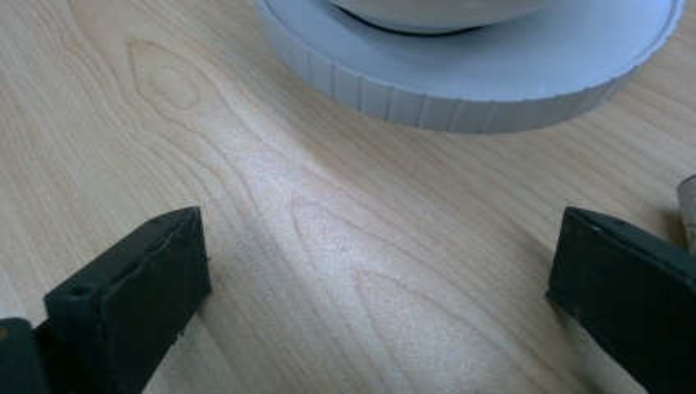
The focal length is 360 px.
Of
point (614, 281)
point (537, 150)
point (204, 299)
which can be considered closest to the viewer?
point (614, 281)

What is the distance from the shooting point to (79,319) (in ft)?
0.160

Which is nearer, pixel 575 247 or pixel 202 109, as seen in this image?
pixel 575 247

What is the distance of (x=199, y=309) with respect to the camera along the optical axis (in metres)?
0.093

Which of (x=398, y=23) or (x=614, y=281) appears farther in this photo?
(x=398, y=23)

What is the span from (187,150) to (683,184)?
14.4 centimetres

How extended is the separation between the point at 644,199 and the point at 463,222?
56 mm

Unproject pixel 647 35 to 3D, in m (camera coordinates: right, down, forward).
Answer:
(0.101, -0.054, 0.119)

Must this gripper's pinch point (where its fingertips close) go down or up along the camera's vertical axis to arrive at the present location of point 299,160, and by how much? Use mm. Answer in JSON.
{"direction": "up", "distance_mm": 18}

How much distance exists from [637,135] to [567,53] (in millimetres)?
36

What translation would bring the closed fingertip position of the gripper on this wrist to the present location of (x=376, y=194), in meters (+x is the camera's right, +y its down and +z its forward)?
(0.000, -0.007, -0.005)

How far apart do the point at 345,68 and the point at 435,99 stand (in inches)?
1.17

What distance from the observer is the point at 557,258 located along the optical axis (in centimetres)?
8.1

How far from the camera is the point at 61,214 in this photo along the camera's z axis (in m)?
0.104

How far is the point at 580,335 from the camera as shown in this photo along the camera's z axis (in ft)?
0.292

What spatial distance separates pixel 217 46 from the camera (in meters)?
0.137

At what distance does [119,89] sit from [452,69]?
0.380 ft

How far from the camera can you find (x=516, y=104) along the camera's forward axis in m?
0.107

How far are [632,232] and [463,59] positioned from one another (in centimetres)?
7.1

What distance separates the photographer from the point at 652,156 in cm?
11.3

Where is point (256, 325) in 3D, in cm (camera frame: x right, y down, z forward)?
(-2.3, 3.3, 9.0)

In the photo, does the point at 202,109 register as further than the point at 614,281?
Yes

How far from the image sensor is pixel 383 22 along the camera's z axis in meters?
0.113

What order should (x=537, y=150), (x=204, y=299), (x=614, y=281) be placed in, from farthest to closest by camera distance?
(x=537, y=150)
(x=204, y=299)
(x=614, y=281)

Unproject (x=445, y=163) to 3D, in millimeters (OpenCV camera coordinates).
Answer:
(31, -10, 112)

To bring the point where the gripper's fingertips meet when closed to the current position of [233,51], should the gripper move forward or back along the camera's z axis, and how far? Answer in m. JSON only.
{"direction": "forward", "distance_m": 0.023}

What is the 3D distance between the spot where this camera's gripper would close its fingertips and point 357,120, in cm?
3.3
